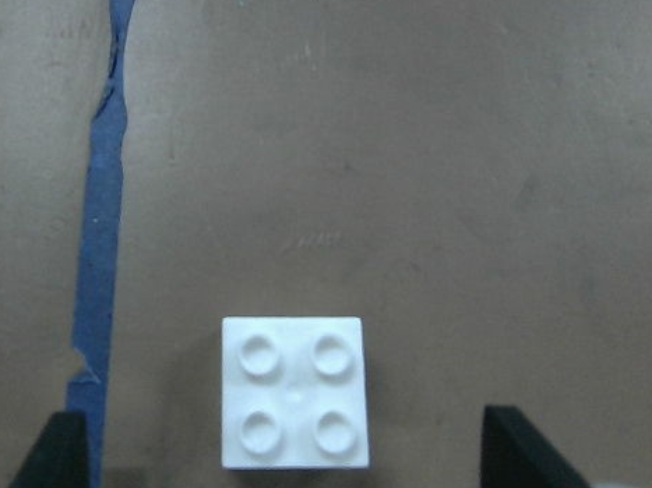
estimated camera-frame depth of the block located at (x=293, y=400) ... 0.141 m
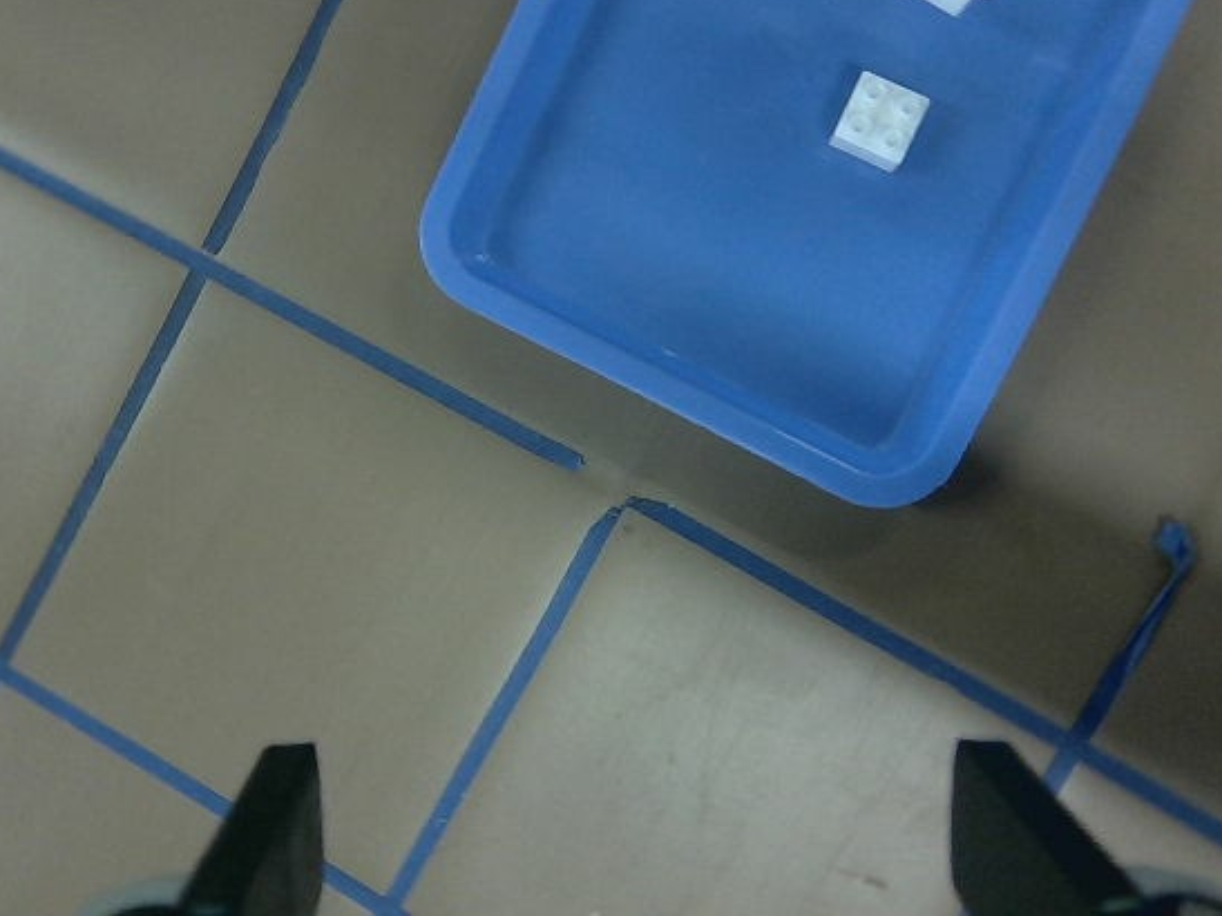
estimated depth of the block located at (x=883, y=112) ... 0.467 m
